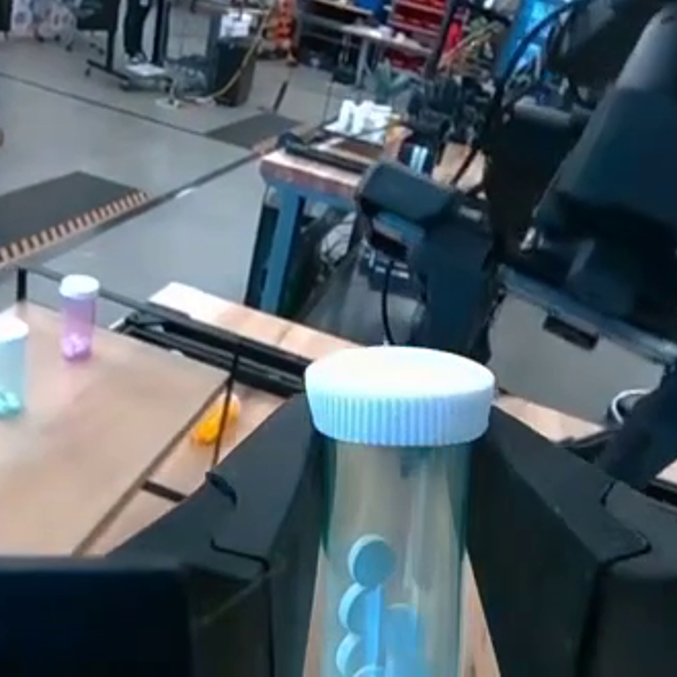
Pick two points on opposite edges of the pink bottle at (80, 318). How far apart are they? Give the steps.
True span ≈ 6.8 cm
Opposite edges: (80, 275), (80, 360)
Span in pixels = 360 - 275 = 85 px
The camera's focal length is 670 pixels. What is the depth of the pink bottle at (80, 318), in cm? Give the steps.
Distance from the camera = focal length · true span / span in pixels = 670 · 6.8 / 85 = 53.6 cm
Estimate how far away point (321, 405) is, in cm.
9.2
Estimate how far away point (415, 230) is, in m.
0.252
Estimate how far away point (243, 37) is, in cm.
559.2
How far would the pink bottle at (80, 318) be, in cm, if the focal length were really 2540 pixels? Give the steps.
Distance from the camera = focal length · true span / span in pixels = 2540 · 6.8 / 85 = 203.2 cm
